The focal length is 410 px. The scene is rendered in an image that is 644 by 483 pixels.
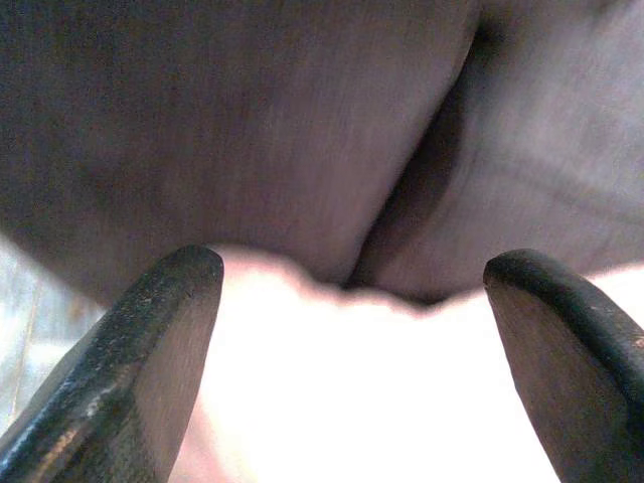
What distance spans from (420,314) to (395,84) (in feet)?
0.51

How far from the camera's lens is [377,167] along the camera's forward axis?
0.19 m

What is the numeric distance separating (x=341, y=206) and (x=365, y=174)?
0.081 ft

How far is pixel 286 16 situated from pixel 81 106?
0.245 ft

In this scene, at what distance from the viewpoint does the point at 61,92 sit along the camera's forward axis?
13.0 centimetres

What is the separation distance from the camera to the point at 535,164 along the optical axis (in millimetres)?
175

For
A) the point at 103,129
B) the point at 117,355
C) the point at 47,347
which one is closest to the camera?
the point at 117,355

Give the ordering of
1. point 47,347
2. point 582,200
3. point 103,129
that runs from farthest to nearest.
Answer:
point 47,347
point 582,200
point 103,129

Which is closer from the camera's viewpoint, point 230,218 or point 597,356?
point 597,356

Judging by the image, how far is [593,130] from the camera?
0.563ft

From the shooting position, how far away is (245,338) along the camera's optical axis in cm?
19.9

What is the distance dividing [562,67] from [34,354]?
1.872ft

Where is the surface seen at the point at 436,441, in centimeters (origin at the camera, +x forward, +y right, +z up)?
(20.8, 5.8, -10.6)

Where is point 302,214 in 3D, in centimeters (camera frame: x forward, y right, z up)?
(20.8, -1.1, 1.1)

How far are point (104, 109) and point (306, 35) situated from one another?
0.07 meters

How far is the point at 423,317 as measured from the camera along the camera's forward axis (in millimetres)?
255

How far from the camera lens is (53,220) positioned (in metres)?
0.19

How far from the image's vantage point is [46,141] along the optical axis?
147 millimetres

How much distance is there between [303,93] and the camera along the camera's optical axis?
14.5cm

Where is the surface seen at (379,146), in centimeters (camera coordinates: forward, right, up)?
(17.8, 2.5, 3.9)

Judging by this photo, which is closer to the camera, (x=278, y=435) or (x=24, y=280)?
(x=278, y=435)

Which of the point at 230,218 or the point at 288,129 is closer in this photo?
the point at 288,129

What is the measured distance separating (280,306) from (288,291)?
0.040ft
